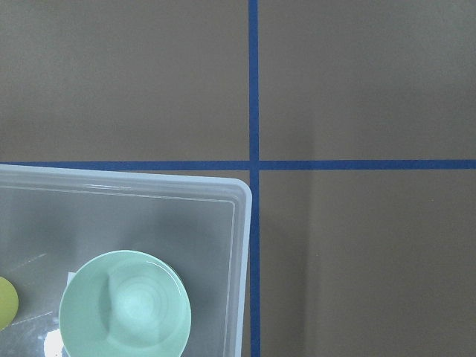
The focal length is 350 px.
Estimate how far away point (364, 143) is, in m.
0.359
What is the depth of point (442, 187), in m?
0.354
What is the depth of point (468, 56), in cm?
36.3
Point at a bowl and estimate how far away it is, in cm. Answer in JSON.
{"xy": [124, 305], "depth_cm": 35.4}
